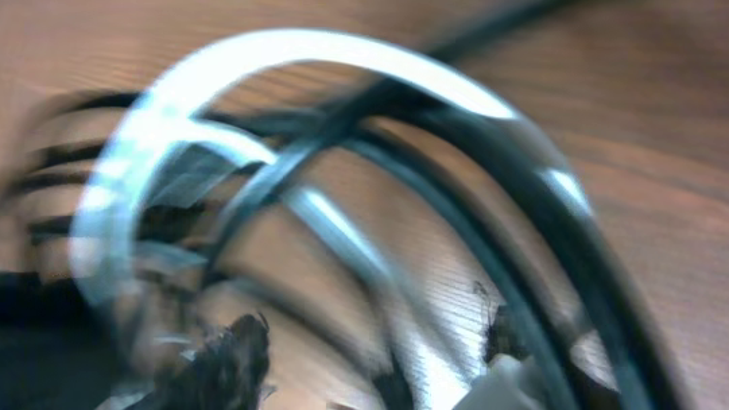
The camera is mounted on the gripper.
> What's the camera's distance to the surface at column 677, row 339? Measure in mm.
The surface at column 677, row 339 sits about 213 mm away.
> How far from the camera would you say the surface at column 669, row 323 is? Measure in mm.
The surface at column 669, row 323 sits about 215 mm away.
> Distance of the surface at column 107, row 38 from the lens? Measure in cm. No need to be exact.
I'd say 54 cm.
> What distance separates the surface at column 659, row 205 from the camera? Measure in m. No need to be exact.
0.22 m or so.
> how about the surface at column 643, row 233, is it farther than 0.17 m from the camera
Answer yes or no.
yes
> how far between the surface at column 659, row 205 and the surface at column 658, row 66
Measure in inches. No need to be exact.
I'd say 3 in.
